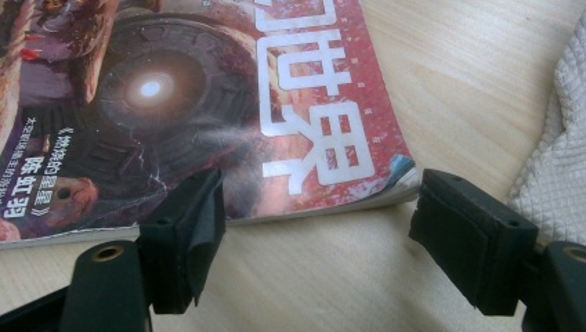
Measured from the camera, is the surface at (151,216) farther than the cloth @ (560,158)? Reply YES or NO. NO
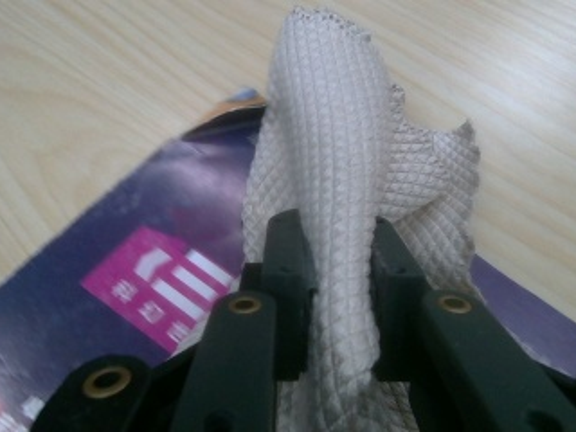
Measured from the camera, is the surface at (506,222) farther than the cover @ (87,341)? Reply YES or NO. YES
